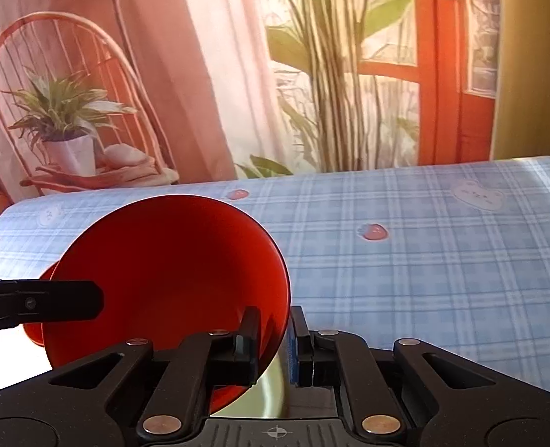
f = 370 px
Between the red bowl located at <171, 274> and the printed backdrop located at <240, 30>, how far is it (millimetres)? 380
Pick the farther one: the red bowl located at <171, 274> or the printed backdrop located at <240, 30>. printed backdrop
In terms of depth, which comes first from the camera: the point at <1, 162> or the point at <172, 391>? point at <172, 391>
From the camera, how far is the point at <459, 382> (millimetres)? 70
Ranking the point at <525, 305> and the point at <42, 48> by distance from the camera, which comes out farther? point at <42, 48>
